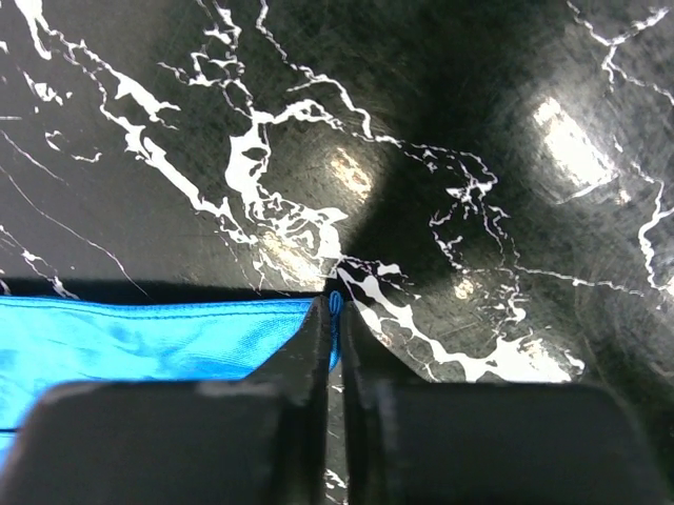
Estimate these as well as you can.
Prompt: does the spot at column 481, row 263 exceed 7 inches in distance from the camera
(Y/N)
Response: N

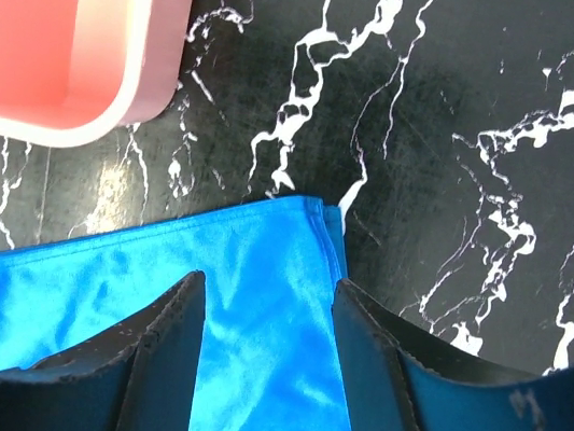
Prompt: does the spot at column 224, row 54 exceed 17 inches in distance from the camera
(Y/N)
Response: N

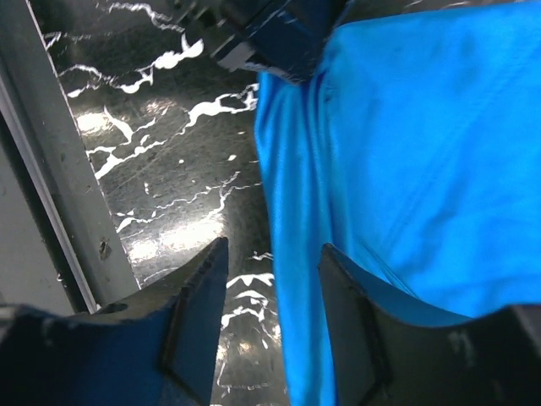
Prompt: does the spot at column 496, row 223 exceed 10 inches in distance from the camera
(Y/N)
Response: N

